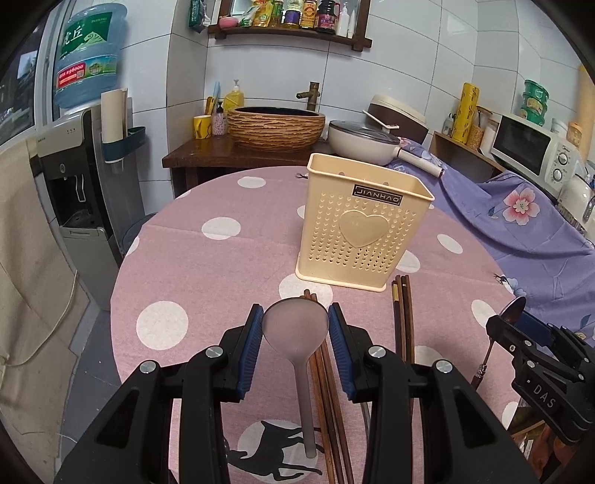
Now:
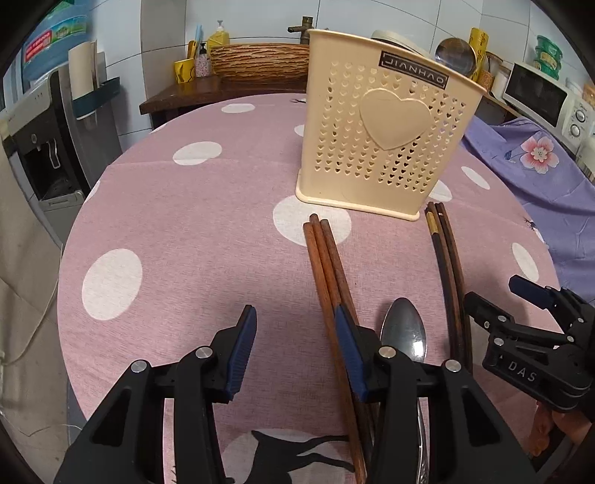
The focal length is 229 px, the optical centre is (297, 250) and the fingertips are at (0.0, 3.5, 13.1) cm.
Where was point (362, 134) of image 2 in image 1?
[341, 238]
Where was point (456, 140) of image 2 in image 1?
[409, 237]
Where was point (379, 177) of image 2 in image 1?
[353, 264]
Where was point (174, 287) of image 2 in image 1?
[212, 332]
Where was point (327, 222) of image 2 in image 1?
[315, 295]
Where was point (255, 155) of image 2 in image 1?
[265, 236]
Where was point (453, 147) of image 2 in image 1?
[407, 241]
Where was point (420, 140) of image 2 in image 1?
[381, 240]
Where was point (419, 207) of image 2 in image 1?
[385, 281]
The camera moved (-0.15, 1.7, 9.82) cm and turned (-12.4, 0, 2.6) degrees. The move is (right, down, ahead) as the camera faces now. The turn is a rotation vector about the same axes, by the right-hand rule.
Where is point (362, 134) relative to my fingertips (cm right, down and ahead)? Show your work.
In image 1: (341, 238)
Lens distortion: too large to triangulate
Depth by eye ≈ 15.5 cm
Right of the camera ≈ 5.1 cm
Down from the camera ≈ -9.0 cm
From the fingertips = (right, down, depth) − fingertips = (5.1, -9.0, 15.5) − (0.0, 3.5, 13.1) = (5.1, -12.5, 2.4) cm
Between the fingers? no
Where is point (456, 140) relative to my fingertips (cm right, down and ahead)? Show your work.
In image 1: (409, 237)
Lens distortion: too large to triangulate
Depth by eye ≈ 13.9 cm
Right of the camera ≈ 13.3 cm
Down from the camera ≈ -9.1 cm
From the fingertips = (right, down, depth) − fingertips = (13.3, -9.1, 13.9) − (0.0, 3.5, 13.1) = (13.3, -12.6, 0.8) cm
Between the fingers? no
